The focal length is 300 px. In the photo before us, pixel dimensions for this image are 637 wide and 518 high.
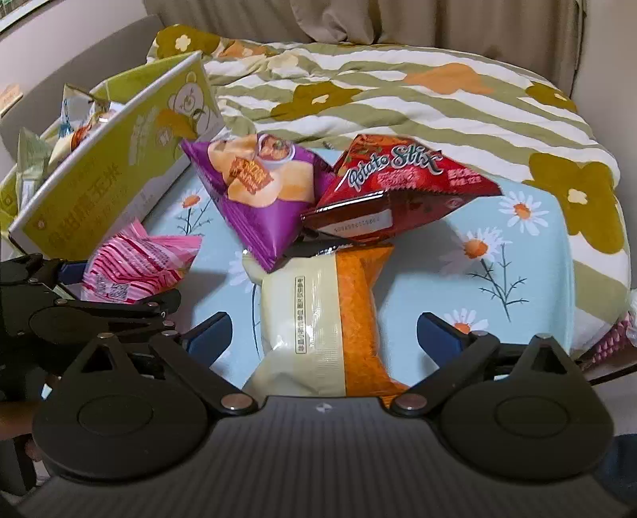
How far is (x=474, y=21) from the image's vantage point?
77.9 centimetres

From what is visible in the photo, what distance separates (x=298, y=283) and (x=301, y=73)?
3.193ft

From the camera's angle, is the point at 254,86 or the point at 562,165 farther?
the point at 254,86

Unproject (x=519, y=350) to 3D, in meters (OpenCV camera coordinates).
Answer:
(0.062, 0.031, 0.076)

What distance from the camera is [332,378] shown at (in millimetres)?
128

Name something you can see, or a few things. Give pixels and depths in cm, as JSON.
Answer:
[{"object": "purple bag", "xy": [259, 191], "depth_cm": 18.6}, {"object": "red bag", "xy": [398, 187], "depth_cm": 16.2}, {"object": "striped flowered quilt", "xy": [398, 104], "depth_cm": 67.2}, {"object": "daisy-print sheet", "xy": [538, 255], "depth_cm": 20.4}]

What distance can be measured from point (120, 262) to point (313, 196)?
0.146 metres

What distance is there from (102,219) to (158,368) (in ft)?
0.797

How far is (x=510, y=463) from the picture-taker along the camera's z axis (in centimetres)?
3.5

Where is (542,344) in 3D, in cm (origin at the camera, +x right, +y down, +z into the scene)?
(7.0, 3.0, 7.2)

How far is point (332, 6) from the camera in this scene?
0.903m

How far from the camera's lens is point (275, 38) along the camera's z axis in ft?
3.793

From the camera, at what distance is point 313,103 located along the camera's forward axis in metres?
0.744

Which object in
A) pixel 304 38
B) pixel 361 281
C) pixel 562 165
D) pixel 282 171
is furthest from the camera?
pixel 304 38

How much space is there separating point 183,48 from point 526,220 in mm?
1324

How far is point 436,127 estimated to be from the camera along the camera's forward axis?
2.060 feet

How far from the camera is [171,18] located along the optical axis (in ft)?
3.672

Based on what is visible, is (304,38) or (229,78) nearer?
(229,78)
